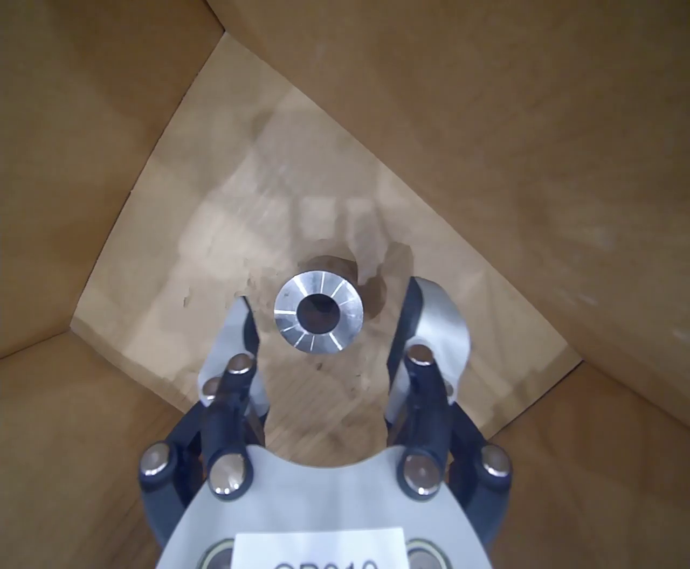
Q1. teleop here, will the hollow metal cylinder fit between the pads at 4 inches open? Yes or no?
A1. Yes.

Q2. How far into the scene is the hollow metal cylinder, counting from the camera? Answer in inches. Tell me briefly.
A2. Roughly 4.6 inches.

